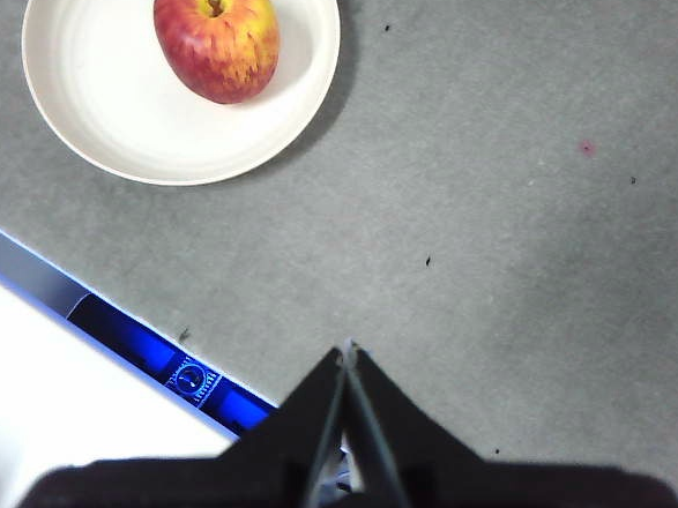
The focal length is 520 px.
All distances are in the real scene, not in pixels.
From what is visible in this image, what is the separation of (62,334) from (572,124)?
0.361 metres

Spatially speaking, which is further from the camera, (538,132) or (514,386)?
(538,132)

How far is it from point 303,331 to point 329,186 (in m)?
0.098

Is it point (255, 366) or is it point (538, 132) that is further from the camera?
point (538, 132)

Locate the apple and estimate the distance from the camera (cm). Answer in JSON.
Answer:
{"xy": [217, 38], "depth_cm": 29.2}

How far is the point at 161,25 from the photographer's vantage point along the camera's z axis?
0.297 metres

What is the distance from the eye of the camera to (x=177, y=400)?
33.0 centimetres

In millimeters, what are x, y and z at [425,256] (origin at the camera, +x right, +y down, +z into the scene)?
(57, 2, 341)

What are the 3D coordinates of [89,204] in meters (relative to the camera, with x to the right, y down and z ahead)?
(-0.162, -0.032, 0.346)

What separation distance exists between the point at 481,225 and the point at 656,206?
0.119m

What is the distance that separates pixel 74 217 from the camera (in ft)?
1.129

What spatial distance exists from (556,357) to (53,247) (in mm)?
330

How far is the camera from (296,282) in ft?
1.113

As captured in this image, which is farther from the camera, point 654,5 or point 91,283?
point 654,5

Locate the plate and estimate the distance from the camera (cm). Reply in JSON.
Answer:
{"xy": [102, 87], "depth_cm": 35.3}

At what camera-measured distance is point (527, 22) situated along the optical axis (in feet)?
1.195

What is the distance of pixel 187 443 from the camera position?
0.325 metres

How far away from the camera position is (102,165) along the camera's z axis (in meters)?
0.327

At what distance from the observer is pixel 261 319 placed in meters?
0.336
